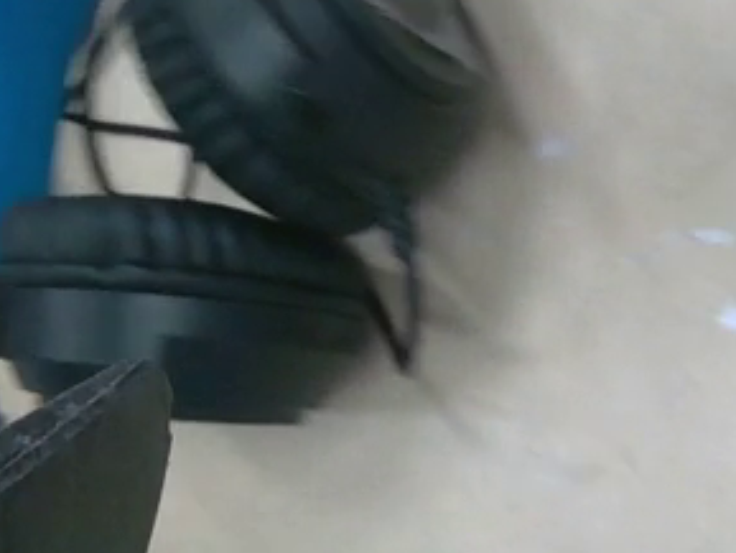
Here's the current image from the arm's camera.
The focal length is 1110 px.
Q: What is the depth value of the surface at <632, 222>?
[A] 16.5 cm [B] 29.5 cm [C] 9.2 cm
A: B
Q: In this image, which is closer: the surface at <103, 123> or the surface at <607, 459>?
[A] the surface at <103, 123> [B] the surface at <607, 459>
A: B
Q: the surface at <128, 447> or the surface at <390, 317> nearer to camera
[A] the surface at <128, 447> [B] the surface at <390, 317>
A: A
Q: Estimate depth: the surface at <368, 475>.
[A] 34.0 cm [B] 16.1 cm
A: A
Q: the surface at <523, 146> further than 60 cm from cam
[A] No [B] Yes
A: A
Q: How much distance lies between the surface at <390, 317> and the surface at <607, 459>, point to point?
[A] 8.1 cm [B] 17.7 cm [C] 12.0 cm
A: A
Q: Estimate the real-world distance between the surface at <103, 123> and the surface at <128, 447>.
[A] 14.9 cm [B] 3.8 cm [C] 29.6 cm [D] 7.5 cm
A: C
